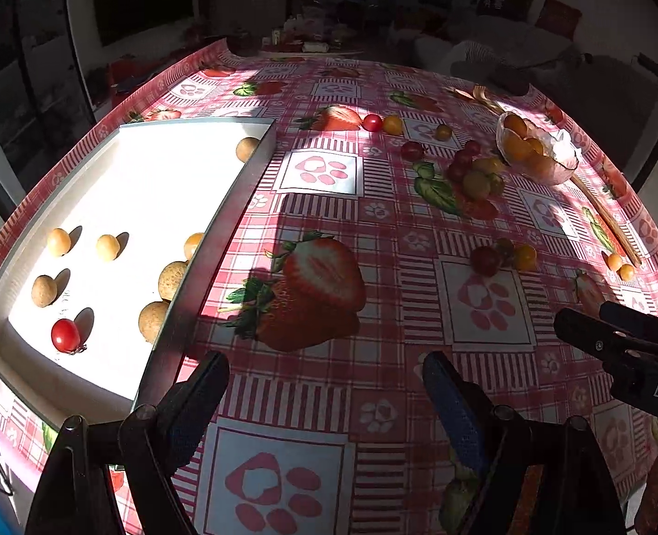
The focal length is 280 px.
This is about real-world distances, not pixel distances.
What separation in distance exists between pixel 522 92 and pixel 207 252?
4.268ft

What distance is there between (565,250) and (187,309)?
12.59 inches

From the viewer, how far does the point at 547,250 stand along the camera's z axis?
20.7 cm

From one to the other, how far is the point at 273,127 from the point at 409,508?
11.61 inches

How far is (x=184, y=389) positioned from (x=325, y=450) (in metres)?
0.08

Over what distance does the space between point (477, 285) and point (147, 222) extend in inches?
9.99

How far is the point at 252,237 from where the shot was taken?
19.4 cm

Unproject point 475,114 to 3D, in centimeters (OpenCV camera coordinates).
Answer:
(25.0, -26.4, 39.0)

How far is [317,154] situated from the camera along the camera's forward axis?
0.26 metres

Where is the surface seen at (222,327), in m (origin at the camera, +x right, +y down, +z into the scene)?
(-0.061, 0.034, 0.152)

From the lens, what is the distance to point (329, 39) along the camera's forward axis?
1.45 metres

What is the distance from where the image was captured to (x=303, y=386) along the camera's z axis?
0.445ft

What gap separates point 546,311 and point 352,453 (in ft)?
0.56

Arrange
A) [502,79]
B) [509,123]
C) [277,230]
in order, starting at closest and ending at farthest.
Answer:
[277,230] → [509,123] → [502,79]

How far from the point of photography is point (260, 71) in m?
0.46

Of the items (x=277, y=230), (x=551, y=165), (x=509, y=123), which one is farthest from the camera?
(x=509, y=123)

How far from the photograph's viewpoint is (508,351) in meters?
0.15

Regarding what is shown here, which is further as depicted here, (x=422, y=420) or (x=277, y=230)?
(x=277, y=230)

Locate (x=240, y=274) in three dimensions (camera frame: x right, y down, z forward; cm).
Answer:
(-5.6, 0.4, 17.5)

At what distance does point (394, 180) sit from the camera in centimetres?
24.2

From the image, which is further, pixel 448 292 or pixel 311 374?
pixel 448 292

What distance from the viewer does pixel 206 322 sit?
0.505 ft

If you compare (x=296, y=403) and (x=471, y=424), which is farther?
(x=296, y=403)
